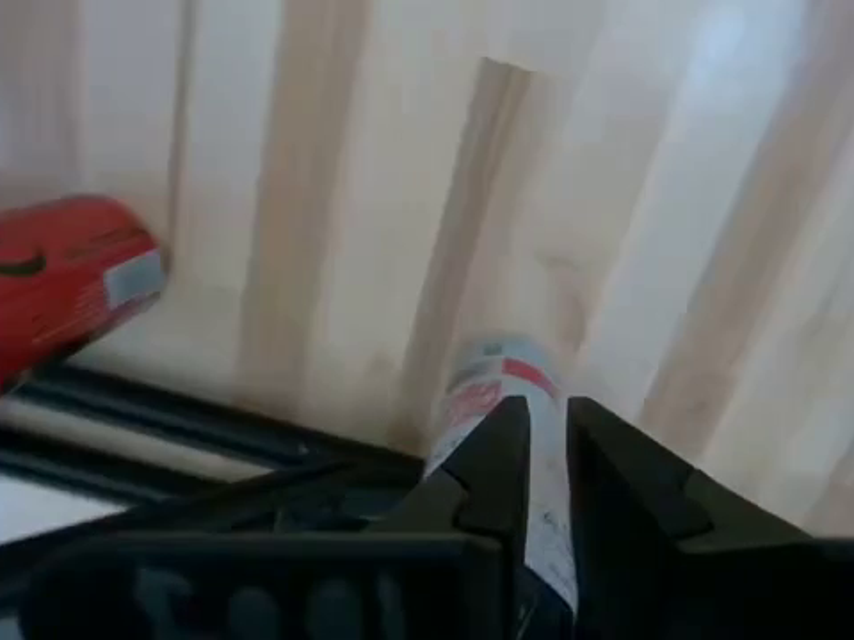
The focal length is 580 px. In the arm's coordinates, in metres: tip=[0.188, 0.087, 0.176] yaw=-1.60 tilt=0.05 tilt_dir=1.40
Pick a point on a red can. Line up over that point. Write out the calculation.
Red can: pixel (25, 304)
Going straight down, the gripper lands at: (536, 233)
Error right in the image ≈ -0.191 m
Error up in the image ≈ -0.012 m
Image right, in the arm's axes = (cos(yaw), sin(yaw)) = (cos(-1.60), sin(-1.60)) = (-0.029, -1.000)
Image up, in the arm's axes = (-sin(yaw), cos(yaw)) = (1.000, -0.029)
Move = error right × image right + error up × image up = -0.191 × (-0.029, -1.000) + (-0.012) × (1.000, -0.029) = (-0.006, 0.191) m
New position = tip + move = (0.188, 0.087) + (-0.006, 0.191) = (0.182, 0.278) m
Length of the move = √((-0.006)² + 0.191²) = 0.191 m
Lined up before the move (within 0.02 m)? 0.191 ≥ 0.02, so no
